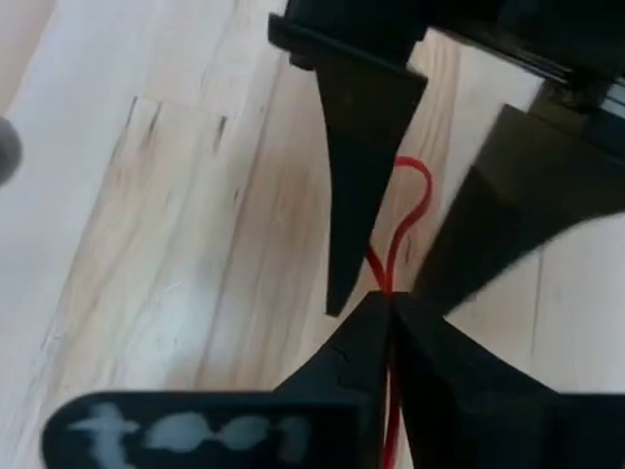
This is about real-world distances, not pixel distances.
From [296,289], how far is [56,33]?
0.486 ft

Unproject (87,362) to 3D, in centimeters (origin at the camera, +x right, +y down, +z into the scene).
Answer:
(-7.8, 4.5, 15.4)

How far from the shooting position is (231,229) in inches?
6.55

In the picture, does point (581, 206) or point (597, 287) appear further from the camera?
point (597, 287)

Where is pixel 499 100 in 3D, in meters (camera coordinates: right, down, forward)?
(0.084, -0.060, 0.183)

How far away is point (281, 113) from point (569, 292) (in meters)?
0.139

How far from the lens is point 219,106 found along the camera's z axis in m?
0.180

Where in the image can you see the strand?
[386, 276]

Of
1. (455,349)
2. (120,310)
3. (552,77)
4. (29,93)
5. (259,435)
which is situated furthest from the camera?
(29,93)

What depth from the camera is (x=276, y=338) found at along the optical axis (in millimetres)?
156

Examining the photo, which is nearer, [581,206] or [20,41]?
[581,206]

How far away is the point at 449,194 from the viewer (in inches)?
6.75

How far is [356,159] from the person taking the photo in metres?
0.096

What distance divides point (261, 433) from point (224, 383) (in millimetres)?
125

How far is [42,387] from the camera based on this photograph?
152 mm

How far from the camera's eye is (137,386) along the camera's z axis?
5.98 inches

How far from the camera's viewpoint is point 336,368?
6.6 cm
